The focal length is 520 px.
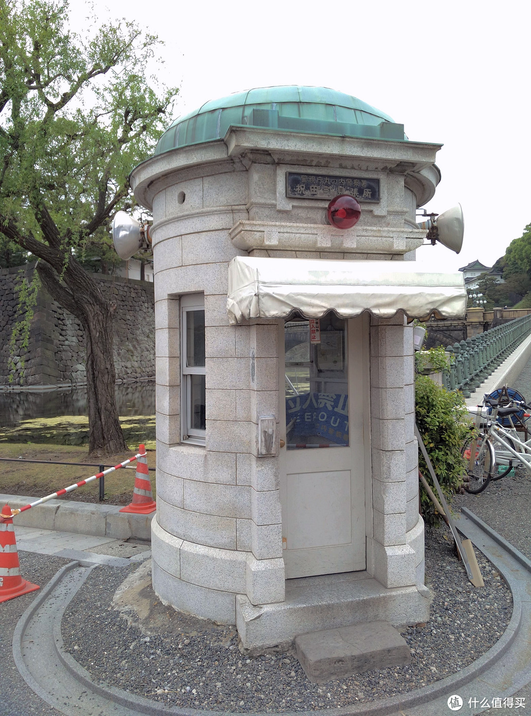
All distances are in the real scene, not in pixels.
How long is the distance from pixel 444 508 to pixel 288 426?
88.7 inches

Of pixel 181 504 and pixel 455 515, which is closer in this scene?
pixel 181 504

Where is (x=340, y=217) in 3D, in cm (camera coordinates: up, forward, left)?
(122, 450, -65)

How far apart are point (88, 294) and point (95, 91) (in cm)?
451

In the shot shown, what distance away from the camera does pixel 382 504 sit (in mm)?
4723

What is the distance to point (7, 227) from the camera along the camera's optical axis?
10727 mm

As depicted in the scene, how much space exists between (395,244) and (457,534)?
3230 millimetres

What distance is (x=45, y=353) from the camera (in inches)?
1257

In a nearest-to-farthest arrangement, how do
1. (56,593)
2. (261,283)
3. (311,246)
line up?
(261,283) → (311,246) → (56,593)

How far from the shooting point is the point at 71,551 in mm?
6773

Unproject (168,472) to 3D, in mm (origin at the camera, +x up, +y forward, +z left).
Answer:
(-1140, 5164, 960)

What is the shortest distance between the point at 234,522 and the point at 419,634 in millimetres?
1834

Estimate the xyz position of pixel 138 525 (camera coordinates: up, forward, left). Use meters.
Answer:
(-2.31, 7.18, 1.76)

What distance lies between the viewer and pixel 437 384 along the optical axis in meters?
7.84

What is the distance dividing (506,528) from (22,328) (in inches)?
481

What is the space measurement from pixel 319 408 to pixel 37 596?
3582 mm

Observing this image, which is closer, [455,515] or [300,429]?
[300,429]

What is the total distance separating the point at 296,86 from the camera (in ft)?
17.0

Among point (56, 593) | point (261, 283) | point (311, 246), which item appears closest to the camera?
point (261, 283)

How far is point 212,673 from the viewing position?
13.1 ft

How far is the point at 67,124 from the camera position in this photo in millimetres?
10695

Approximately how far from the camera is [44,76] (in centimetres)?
1088

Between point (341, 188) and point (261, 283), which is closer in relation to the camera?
point (261, 283)
